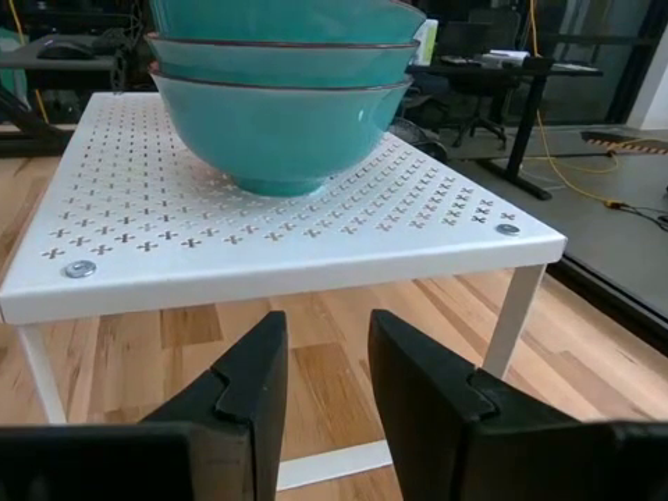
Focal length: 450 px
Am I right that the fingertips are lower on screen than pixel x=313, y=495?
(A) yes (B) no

B

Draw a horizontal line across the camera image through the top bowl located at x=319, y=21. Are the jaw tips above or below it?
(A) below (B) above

A

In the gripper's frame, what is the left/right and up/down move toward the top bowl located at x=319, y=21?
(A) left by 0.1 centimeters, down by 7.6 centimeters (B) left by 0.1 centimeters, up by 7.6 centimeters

B

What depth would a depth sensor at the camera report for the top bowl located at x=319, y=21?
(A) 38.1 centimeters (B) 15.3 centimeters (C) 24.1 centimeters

B

